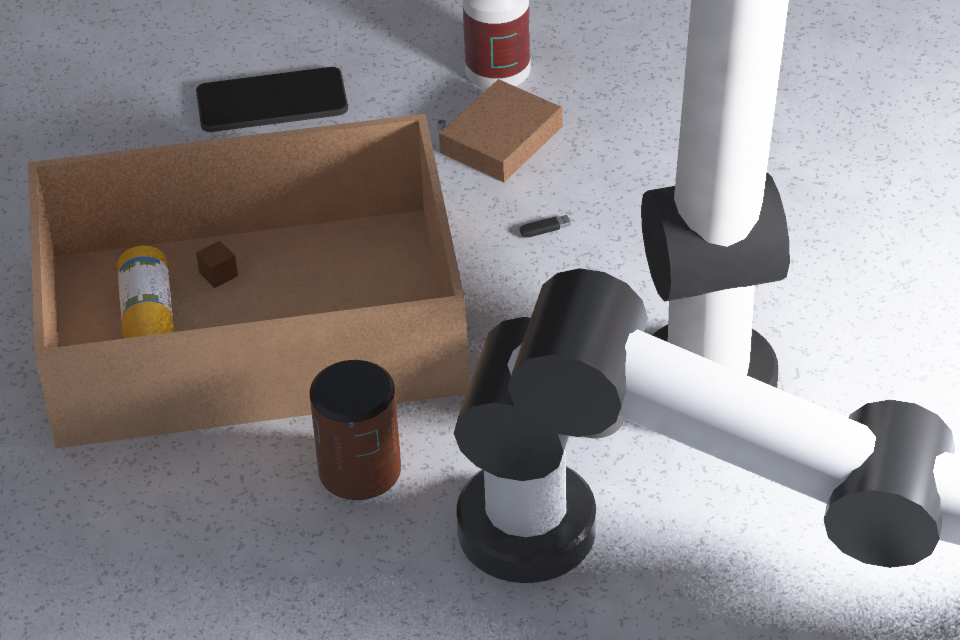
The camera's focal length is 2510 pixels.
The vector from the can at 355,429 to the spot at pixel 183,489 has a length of 0.19m.
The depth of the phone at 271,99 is 2.60m.
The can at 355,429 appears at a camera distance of 2.15m.
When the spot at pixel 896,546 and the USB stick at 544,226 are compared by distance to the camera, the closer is the spot at pixel 896,546.
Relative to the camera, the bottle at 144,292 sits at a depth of 2.34m.
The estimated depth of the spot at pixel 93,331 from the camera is 2.38m.
